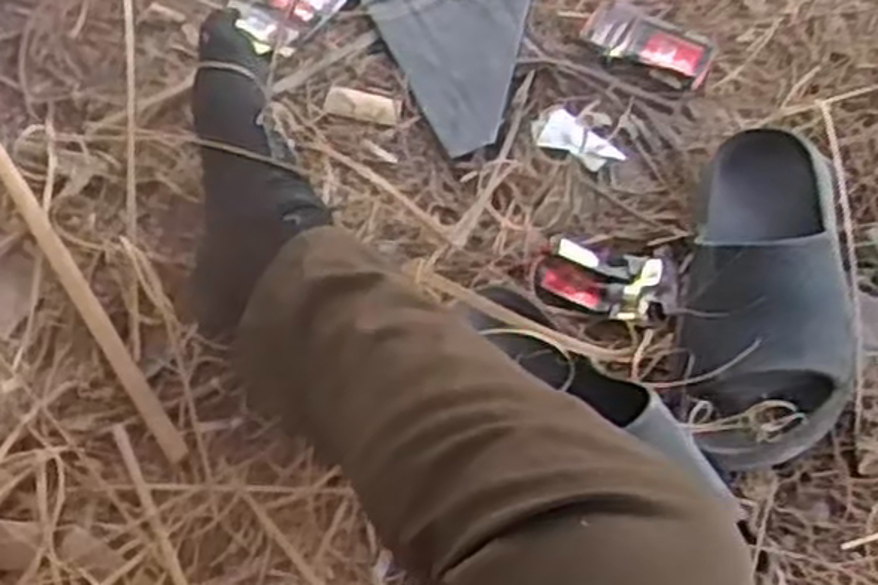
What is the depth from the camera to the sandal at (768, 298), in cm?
80.7
